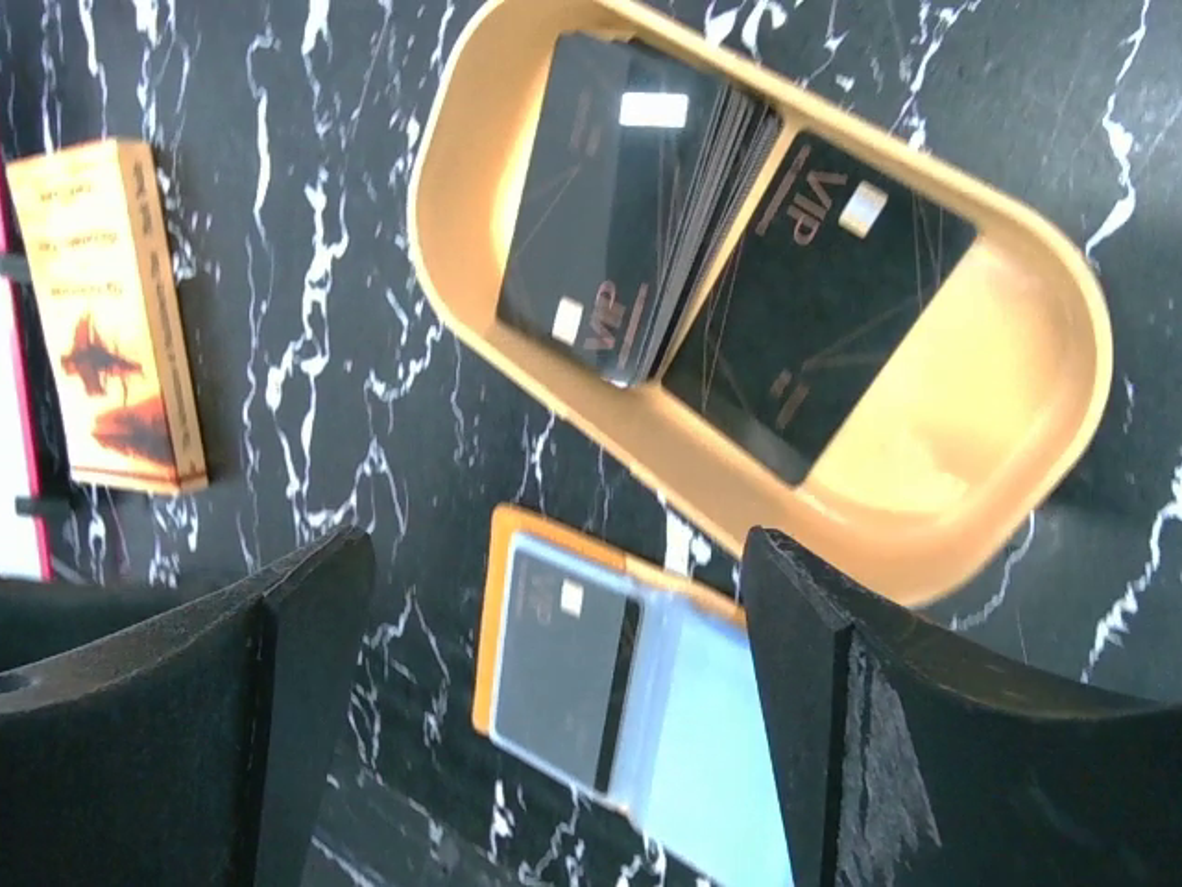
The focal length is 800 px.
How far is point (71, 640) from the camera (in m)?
0.29
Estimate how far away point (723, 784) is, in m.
0.26
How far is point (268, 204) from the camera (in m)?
0.35
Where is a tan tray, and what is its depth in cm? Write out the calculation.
Pixel: (959, 442)
Edge pixels: (424, 141), (1062, 475)
Apparent size = √((1062 − 424)² + (475 − 141)²) = 720 px
Real size ≈ 19.1 cm
Depth = focal length × real size / apparent size = 800 × 19.1 / 720 = 21.2 cm
